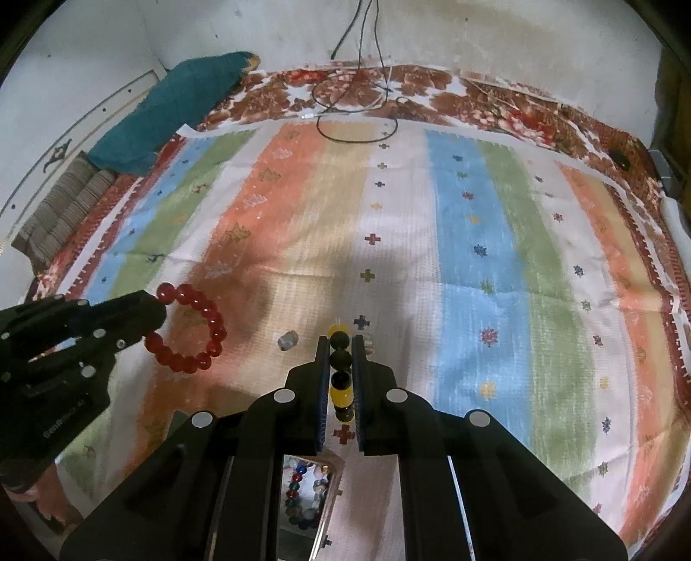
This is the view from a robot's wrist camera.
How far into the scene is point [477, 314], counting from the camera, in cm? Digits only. 26
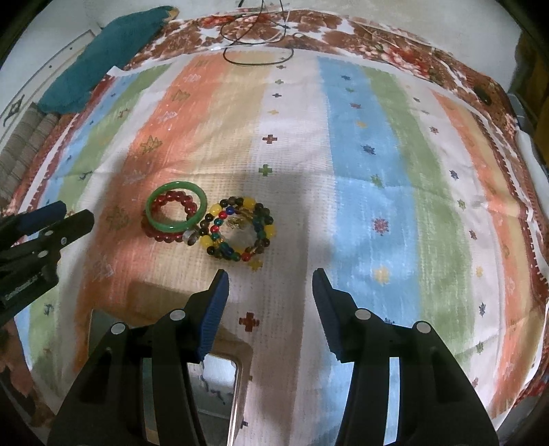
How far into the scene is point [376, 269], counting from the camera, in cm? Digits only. 20
